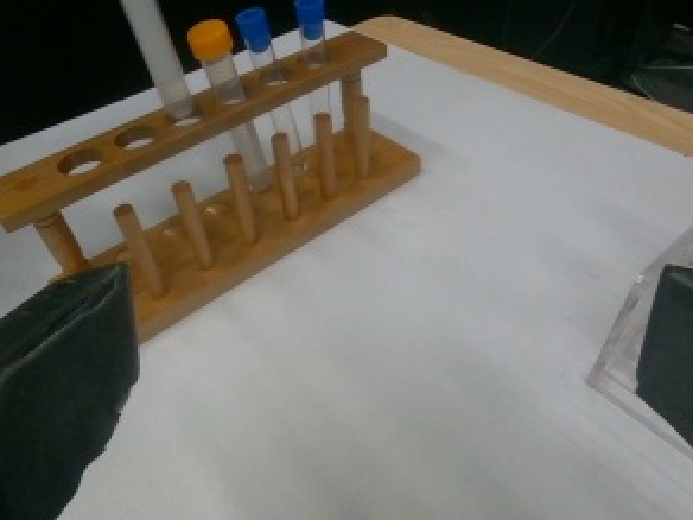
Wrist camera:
(1) distance camera the spot at pixel (473, 8)
A) 2324 millimeters
B) 1437 millimeters
Solution: B
(2) Along the viewing direction, how far away is the spot at pixel (300, 423)?
A) 77 millimeters
B) 112 millimeters
C) 238 millimeters
D) 164 millimeters
Solution: C
(3) What is the distance between the camera and the spot at pixel (670, 62)?
A) 1724 millimeters
B) 3108 millimeters
Solution: A
(4) Quick one: the spot at pixel (352, 248) nearer the lens than the spot at pixel (409, 51)?
A) Yes
B) No
Solution: A
(5) I'd like the distance from the camera to the spot at pixel (506, 62).
A) 525 millimeters
B) 903 millimeters
Solution: A
(6) How far away does the spot at pixel (345, 229) sit from the point where this was shot?
A) 331 millimeters
B) 156 millimeters
Solution: A
